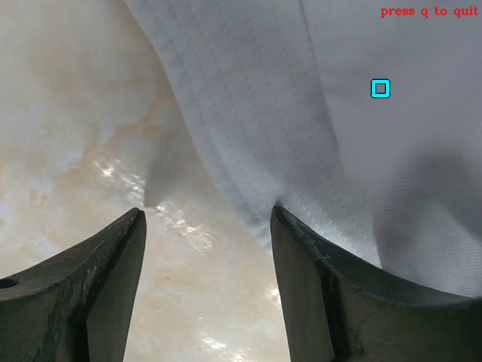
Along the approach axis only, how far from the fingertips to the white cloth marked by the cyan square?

13 millimetres.

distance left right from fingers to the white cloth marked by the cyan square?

Right: 57 millimetres.

